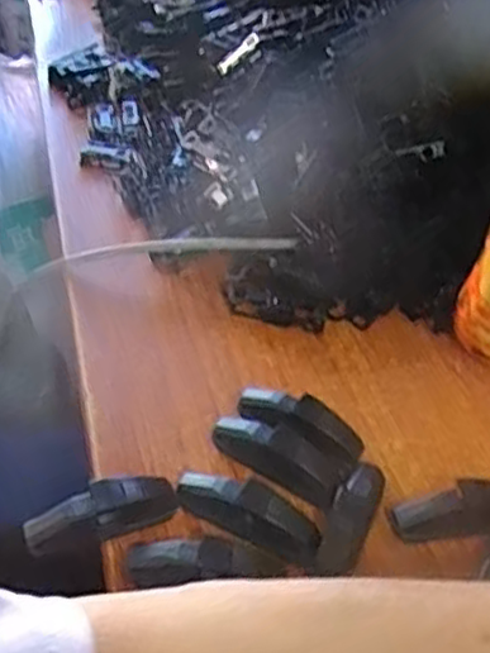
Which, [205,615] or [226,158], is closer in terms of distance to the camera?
[205,615]

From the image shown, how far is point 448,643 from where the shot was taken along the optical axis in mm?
287

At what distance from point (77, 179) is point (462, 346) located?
338 millimetres

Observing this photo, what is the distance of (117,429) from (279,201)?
0.219m

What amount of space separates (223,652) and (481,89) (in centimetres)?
49.4

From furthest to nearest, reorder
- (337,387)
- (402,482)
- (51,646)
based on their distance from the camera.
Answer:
(337,387), (402,482), (51,646)

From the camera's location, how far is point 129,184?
0.641 meters

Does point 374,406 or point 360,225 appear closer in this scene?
point 374,406

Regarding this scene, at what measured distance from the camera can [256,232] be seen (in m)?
0.577

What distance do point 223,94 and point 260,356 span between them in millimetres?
261

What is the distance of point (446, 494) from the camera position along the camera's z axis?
42.7 cm

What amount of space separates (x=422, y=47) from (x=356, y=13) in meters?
0.098

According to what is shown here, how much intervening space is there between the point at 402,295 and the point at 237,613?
12.74 inches

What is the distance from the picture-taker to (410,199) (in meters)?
0.581

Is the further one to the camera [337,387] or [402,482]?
[337,387]

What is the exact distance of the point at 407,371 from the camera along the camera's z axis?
0.520m

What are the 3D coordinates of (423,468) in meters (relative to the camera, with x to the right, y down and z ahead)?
(0.100, 0.079, 0.463)

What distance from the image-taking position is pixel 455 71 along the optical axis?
61.5cm

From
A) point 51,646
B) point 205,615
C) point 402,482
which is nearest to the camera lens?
point 51,646

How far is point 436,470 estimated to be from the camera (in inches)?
18.25

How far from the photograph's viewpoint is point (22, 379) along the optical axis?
0.850 meters

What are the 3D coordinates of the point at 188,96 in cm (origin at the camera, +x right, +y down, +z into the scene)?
(-5.0, -20.3, 70.2)

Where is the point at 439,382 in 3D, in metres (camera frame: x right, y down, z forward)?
(0.123, 0.035, 0.514)
